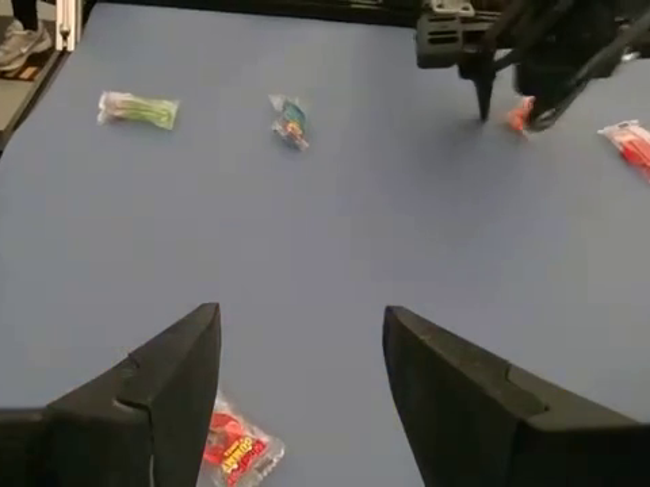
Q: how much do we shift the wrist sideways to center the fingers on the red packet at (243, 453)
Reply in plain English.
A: The lateral offset of the red packet at (243, 453) from the gripper fingertips is 2.2 cm left.
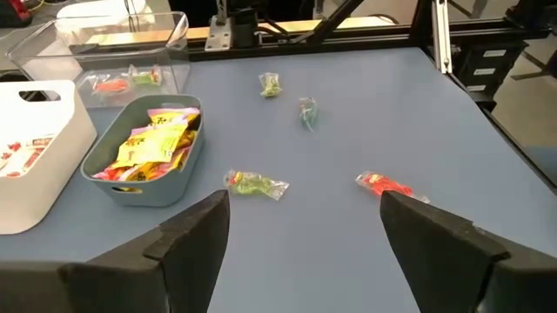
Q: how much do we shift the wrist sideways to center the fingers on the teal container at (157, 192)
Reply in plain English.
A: The lateral offset of the teal container at (157, 192) from the gripper fingertips is 14.4 cm left.
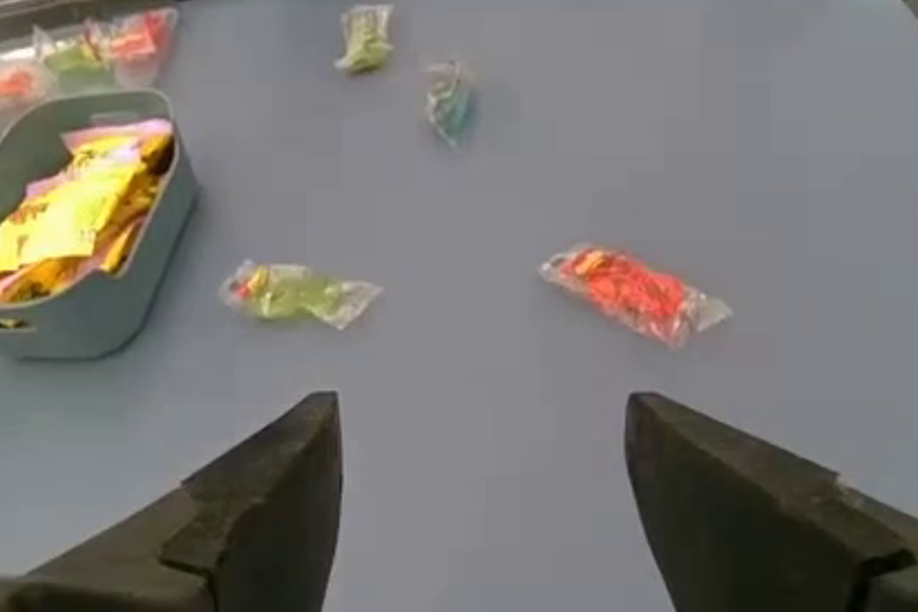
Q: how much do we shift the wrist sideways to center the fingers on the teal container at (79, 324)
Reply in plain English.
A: The lateral offset of the teal container at (79, 324) from the gripper fingertips is 17.4 cm left.
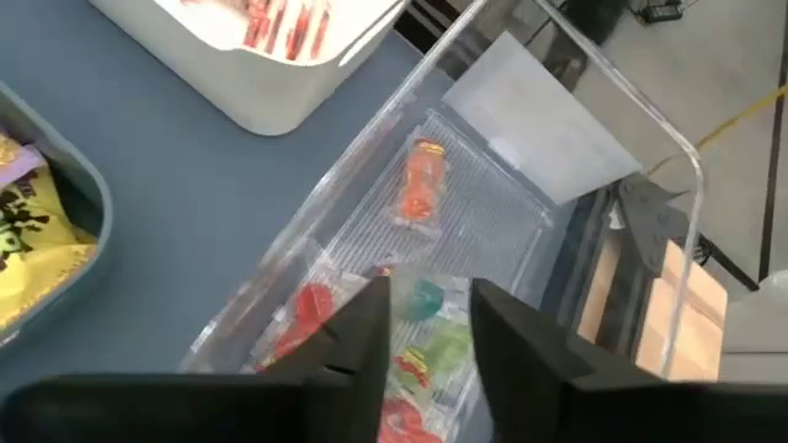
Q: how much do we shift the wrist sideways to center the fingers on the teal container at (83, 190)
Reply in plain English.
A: The lateral offset of the teal container at (83, 190) from the gripper fingertips is 13.4 cm left.
